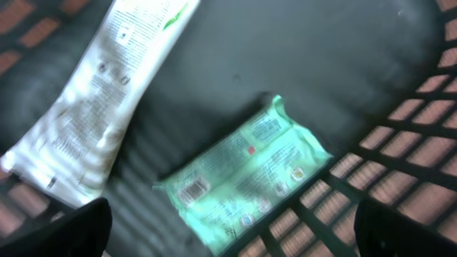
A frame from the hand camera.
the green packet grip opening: 2.9 inches.
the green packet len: 5.1 inches.
